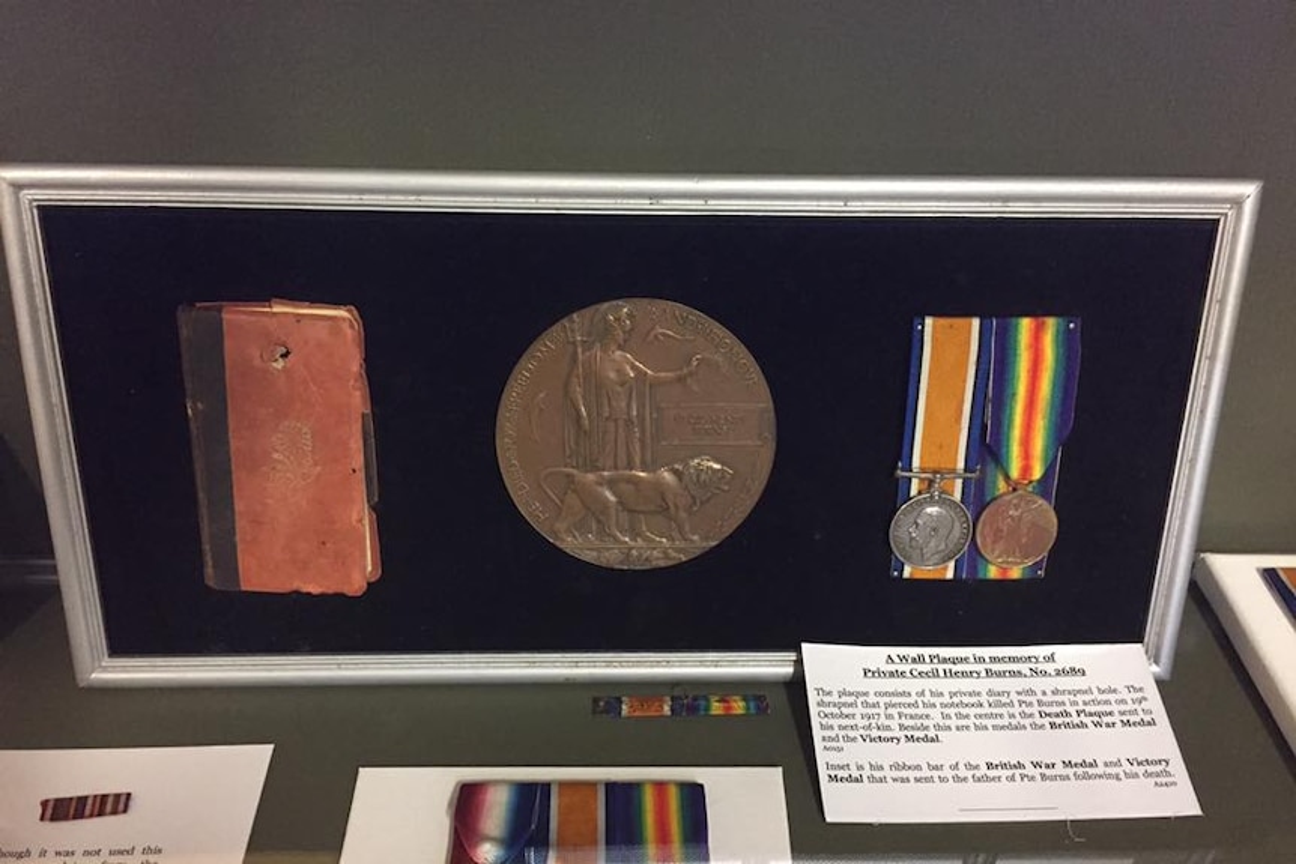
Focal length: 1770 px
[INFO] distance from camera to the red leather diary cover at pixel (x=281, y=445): 28.8 in
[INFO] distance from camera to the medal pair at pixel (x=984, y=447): 29.3 in
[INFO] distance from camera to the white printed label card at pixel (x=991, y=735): 29.4 in
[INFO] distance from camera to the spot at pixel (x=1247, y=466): 31.8 in
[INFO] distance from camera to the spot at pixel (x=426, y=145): 28.0 in
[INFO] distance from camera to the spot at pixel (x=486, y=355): 28.5 in
